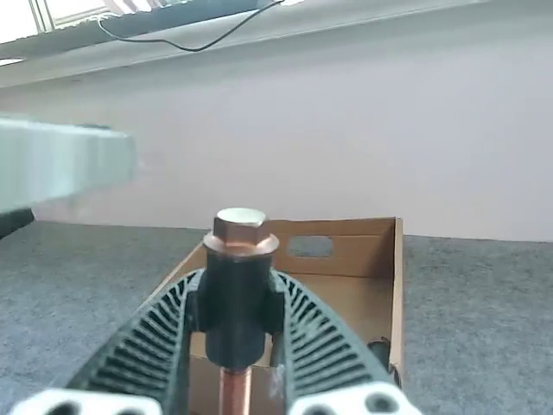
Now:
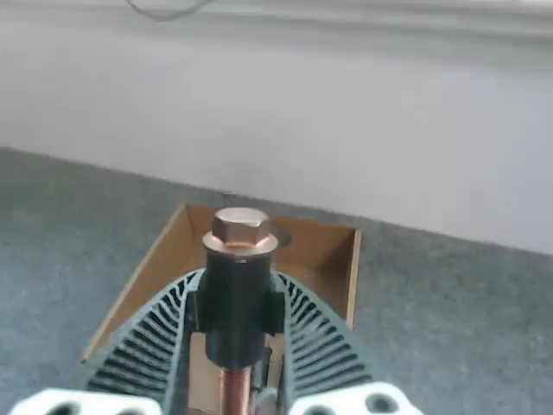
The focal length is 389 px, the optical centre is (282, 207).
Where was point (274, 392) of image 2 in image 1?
hidden
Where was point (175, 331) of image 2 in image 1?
on the gripper
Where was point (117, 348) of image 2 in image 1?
on the gripper
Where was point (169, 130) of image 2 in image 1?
[212, 176]
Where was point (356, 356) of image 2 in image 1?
on the gripper
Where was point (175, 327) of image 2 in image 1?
on the gripper
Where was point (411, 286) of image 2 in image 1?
[472, 283]
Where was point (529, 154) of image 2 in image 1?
out of view
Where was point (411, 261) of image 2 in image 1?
[468, 263]
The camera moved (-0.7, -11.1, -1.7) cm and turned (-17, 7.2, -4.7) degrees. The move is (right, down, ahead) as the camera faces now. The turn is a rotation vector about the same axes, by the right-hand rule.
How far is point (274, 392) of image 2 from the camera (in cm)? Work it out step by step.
In image 1: hidden, so can't triangulate
Depth ≈ 32.6 cm
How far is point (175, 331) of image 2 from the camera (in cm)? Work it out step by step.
In image 1: it moves with the camera, so can't triangulate
Depth ≈ 9.6 cm
